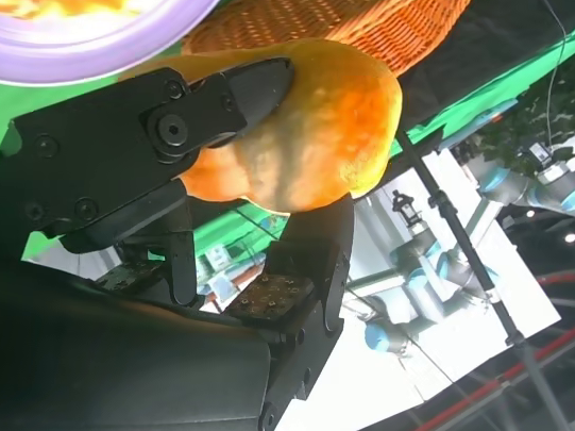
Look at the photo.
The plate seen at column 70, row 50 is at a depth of 0.271 metres.
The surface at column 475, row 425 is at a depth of 3.956 metres.
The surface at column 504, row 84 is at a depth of 1.095 metres.
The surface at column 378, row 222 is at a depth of 1.782 metres.
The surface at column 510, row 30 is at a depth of 0.946 metres.
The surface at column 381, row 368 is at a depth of 2.025 metres.
